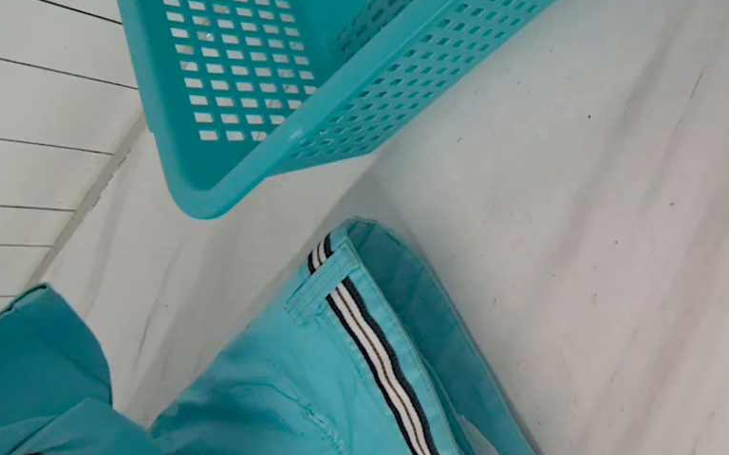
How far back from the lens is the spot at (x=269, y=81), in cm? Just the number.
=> 41.4
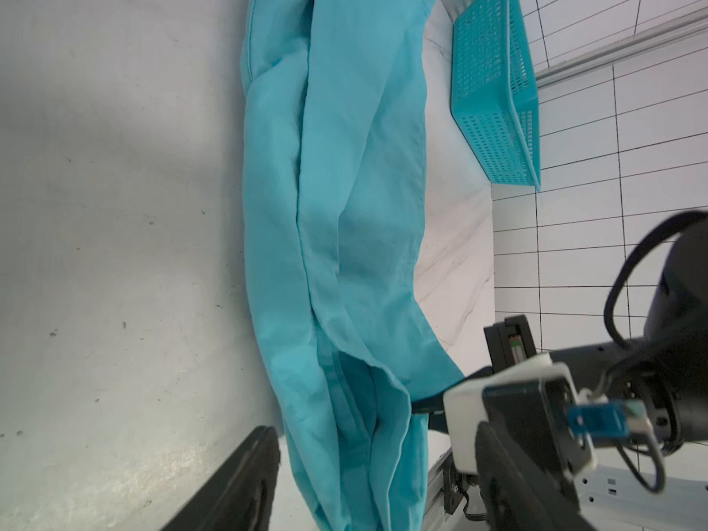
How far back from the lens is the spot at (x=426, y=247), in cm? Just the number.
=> 44.0
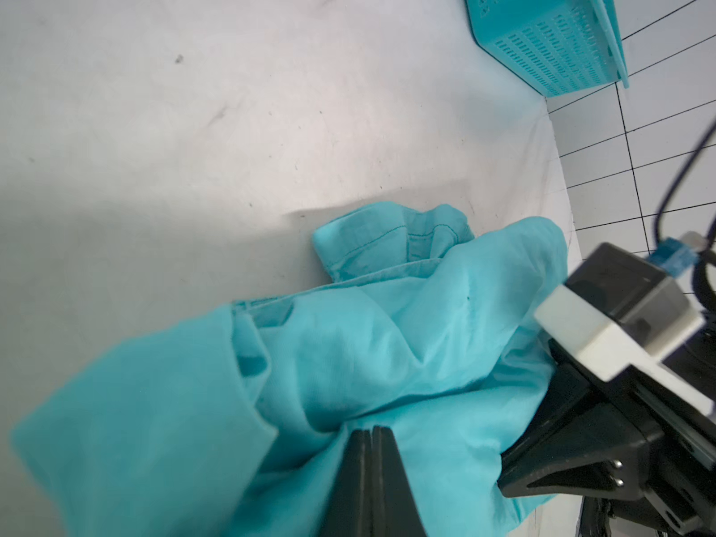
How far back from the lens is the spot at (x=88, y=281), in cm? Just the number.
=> 8.8
